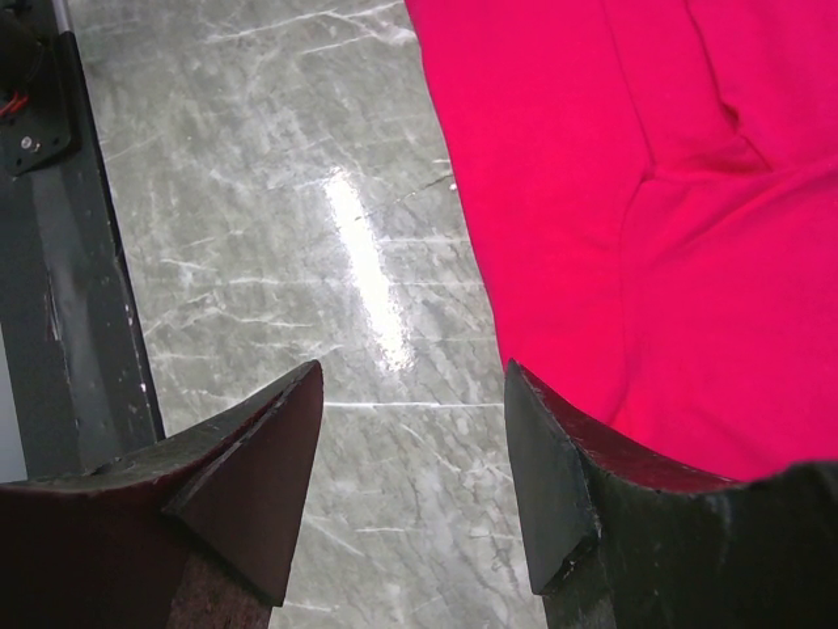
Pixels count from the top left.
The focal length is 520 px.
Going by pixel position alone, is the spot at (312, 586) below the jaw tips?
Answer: Yes
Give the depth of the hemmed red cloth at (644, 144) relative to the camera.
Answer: Approx. 0.301 m
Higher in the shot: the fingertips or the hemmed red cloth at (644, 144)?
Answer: The hemmed red cloth at (644, 144)
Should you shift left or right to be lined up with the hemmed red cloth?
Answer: Right
